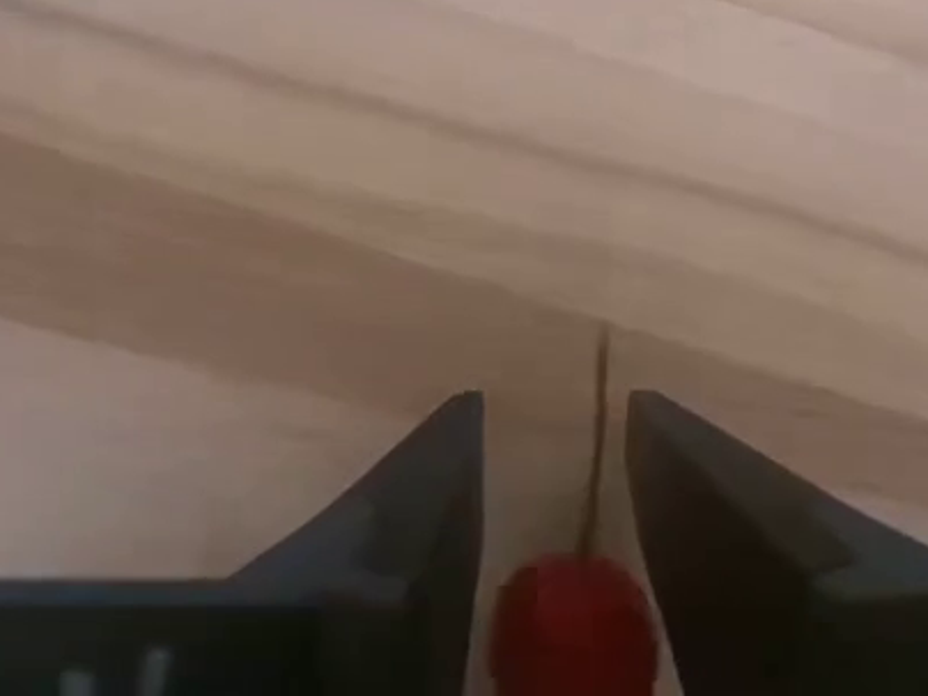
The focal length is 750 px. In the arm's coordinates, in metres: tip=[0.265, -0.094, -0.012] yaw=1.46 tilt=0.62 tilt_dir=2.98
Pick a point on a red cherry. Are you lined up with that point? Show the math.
Red cherry: at (559, 623)
Spot straight below the gripper: (562, 414)
Offset right in the picture: about -0.002 m
Offset up in the picture: about -0.028 m
Picture right, in the arm's axes = (cos(yaw), sin(yaw)) = (cos(1.46), sin(1.46)) = (0.111, 0.994)
Picture up, in the arm's axes = (-sin(yaw), cos(yaw)) = (-0.994, 0.111)
Move = offset right * picture right + offset up * picture up = -0.002 * (0.111, 0.994) + (-0.028) * (-0.994, 0.111) = (0.028, -0.005) m
Goal = tip + move = (0.265, -0.094) + (0.028, -0.005) = (0.293, -0.099) m
Length of the move = sqrt(0.028^2 + (-0.005)^2) = 0.028 m
Lined up (within 0.02 m)? 0.028 >= 0.02, so no
